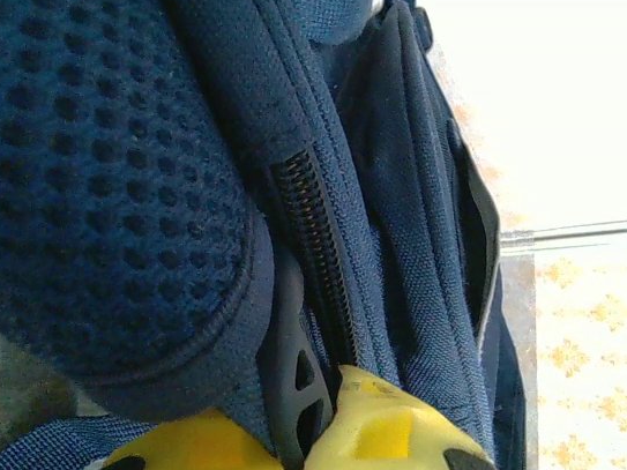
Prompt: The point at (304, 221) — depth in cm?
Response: about 8.1 cm

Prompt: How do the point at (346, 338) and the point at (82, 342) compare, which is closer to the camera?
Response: the point at (82, 342)

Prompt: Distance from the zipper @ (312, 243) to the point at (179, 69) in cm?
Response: about 3.7 cm

